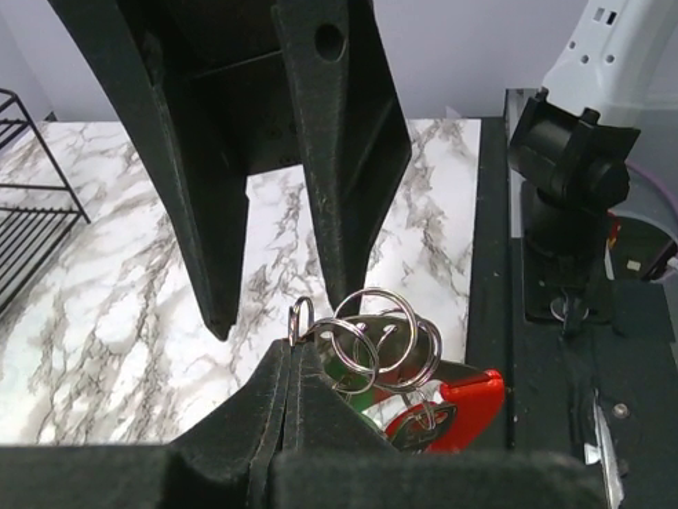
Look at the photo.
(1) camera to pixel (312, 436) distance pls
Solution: ~82 mm
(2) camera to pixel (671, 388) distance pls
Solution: ~406 mm
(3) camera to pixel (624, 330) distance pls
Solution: ~449 mm
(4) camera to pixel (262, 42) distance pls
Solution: ~178 mm
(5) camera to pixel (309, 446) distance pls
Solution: ~78 mm
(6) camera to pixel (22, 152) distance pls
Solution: ~815 mm
